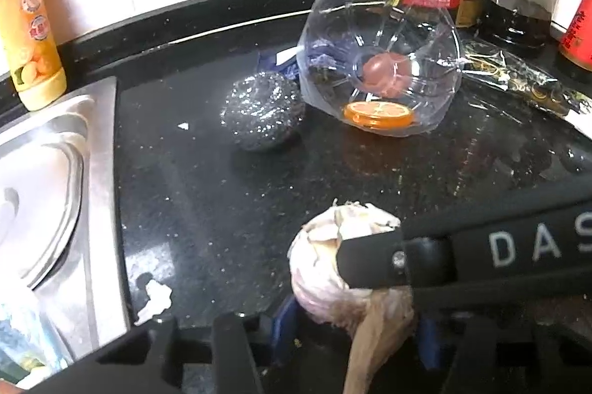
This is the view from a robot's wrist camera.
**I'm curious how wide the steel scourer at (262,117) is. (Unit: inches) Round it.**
Maybe 2 inches.

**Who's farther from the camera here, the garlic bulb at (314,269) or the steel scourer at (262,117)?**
That would be the steel scourer.

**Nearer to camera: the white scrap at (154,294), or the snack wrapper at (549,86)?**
Going with the white scrap.

